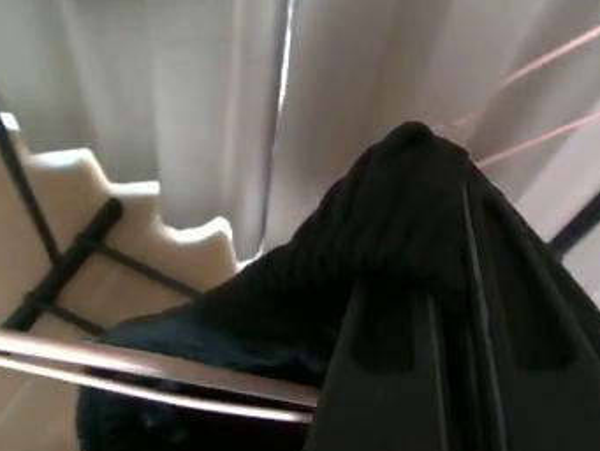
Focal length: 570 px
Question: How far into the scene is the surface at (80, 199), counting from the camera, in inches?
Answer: About 52.4 inches

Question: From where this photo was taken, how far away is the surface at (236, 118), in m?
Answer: About 0.989 metres

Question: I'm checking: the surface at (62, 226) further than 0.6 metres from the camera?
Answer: Yes

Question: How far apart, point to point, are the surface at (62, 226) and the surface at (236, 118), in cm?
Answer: About 53.0 centimetres

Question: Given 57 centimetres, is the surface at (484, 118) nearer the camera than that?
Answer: No

